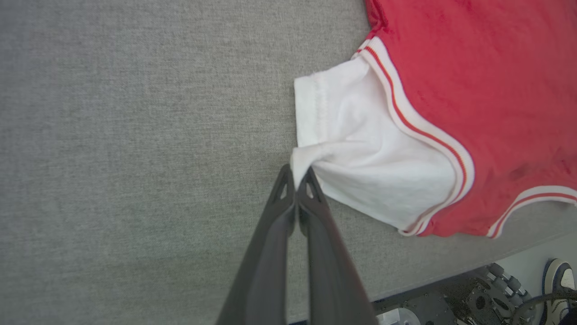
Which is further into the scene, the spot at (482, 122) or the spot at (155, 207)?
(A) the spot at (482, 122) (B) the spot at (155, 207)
(A)
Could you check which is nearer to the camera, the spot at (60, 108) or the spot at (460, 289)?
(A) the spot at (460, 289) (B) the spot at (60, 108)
(B)
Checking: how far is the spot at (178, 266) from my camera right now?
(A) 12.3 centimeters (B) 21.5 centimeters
(A)
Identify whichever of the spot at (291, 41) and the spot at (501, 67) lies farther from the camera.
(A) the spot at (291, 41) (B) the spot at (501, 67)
(B)
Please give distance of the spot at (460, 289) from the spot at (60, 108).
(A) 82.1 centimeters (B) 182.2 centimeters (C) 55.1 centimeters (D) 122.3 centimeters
(C)
